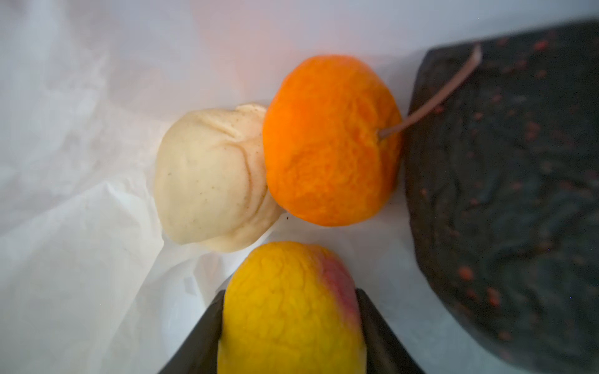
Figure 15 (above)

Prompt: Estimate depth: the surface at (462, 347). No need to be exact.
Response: The picture puts the surface at (462, 347) at a depth of 0.09 m.

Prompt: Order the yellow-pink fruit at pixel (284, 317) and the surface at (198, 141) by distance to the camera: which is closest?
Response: The yellow-pink fruit at pixel (284, 317) and the surface at (198, 141) differ in depth, and the closer of them is the yellow-pink fruit at pixel (284, 317).

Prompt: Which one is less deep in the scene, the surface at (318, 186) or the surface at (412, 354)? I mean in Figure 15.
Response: Of the two, the surface at (318, 186) and the surface at (412, 354), the one nearest the camera is the surface at (318, 186).

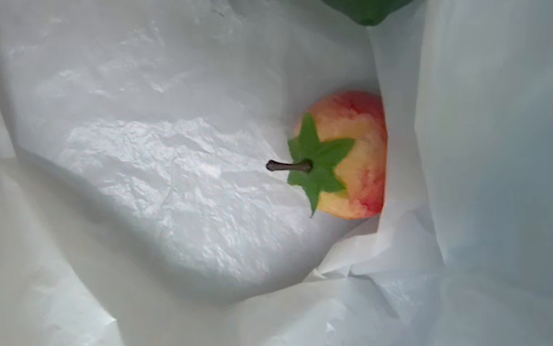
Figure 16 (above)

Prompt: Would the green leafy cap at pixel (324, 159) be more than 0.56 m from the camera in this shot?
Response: no

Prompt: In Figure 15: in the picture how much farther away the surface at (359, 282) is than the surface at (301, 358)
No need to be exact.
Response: Along the viewing axis, the surface at (359, 282) lies beyond the surface at (301, 358) by 0.05 m.

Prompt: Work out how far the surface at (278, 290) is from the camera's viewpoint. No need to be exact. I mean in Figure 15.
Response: The distance from the camera to the surface at (278, 290) is 0.07 m.

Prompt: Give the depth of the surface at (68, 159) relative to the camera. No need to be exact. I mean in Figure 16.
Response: The camera depth at the surface at (68, 159) is 0.25 m.

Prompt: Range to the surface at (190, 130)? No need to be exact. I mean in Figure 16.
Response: Relative to the camera, the surface at (190, 130) sits at a depth of 0.26 m.

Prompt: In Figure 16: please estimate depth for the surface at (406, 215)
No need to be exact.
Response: The camera is separated from the surface at (406, 215) by 0.24 m.

